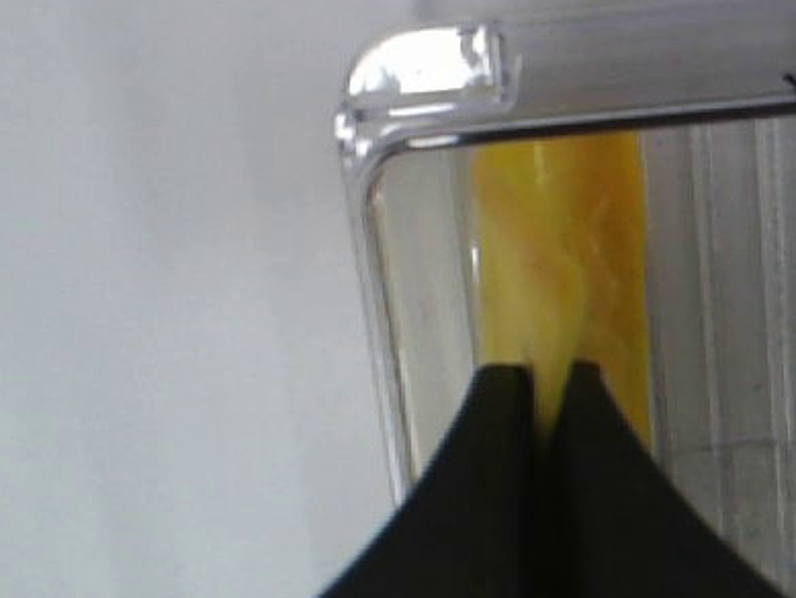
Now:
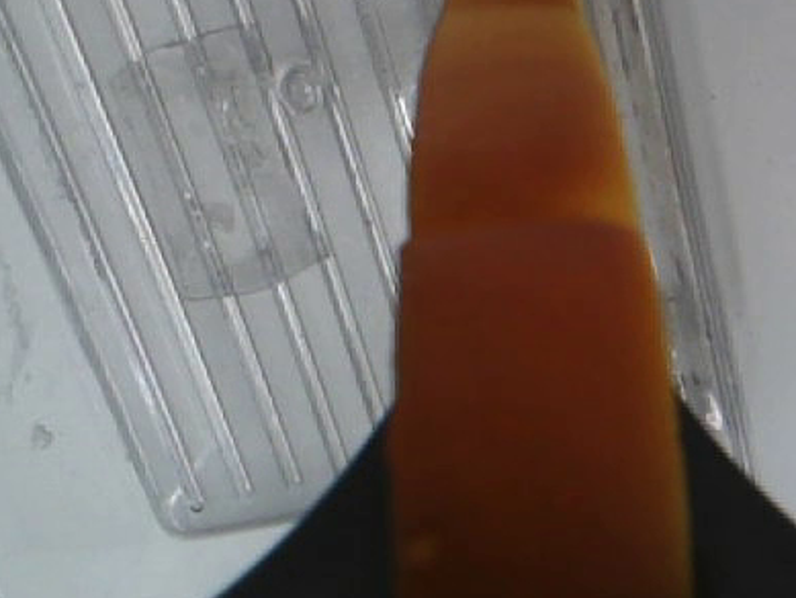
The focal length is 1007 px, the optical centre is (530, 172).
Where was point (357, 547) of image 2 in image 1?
on the gripper
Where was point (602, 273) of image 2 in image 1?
moved
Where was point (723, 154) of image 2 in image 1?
out of view
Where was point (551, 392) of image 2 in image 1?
moved
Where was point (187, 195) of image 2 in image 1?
hidden
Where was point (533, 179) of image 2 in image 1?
moved
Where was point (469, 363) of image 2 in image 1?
moved
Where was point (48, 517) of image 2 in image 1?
out of view
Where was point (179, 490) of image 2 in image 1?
out of view
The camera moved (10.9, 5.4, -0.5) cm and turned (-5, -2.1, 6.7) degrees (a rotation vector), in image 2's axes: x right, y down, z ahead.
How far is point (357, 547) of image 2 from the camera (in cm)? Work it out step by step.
In image 1: it moves with the camera, so can't triangulate
Depth ≈ 7.9 cm
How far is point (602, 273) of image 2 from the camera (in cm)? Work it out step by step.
In image 1: it moved, so can't triangulate
Depth ≈ 7.1 cm
